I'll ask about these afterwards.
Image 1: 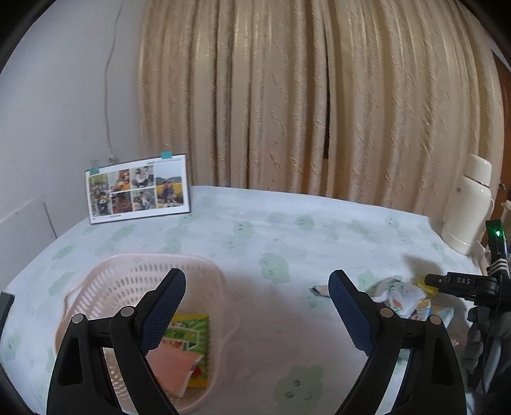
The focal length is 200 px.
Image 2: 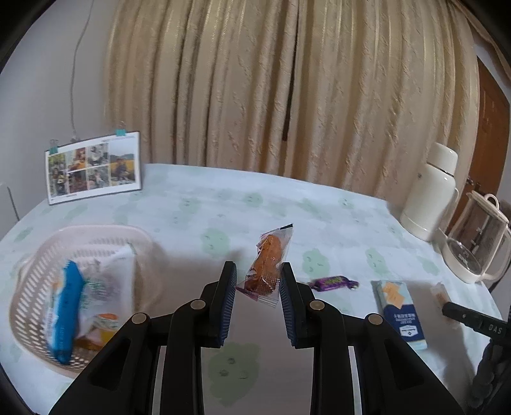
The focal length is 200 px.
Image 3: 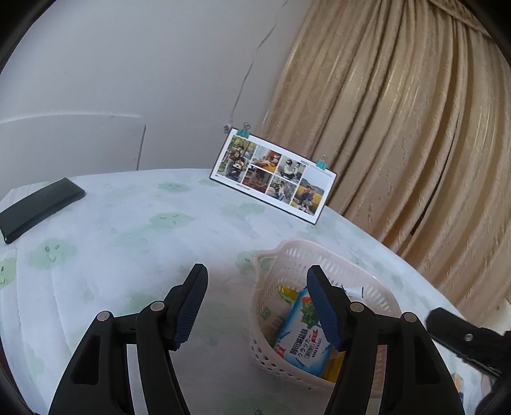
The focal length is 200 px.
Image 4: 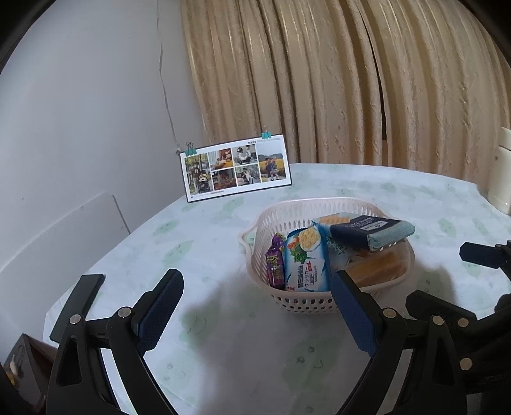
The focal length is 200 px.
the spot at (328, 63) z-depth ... 72 centimetres
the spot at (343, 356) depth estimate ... 13 centimetres
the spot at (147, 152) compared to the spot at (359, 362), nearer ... The spot at (359, 362)
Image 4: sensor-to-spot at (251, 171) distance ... 51 centimetres
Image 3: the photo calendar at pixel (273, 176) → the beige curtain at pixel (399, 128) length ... 70 centimetres
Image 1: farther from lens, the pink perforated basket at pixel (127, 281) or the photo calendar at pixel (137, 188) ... The photo calendar
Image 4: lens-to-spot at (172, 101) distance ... 92 centimetres
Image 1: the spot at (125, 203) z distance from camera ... 41 centimetres
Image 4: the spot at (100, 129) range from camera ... 59 centimetres
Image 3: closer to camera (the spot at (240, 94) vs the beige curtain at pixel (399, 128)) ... The beige curtain at pixel (399, 128)
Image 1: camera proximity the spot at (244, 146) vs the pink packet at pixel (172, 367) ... The pink packet at pixel (172, 367)
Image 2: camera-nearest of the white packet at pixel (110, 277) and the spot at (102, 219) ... The white packet at pixel (110, 277)
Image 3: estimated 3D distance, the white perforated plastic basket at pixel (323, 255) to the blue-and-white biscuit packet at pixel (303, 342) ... 12 centimetres
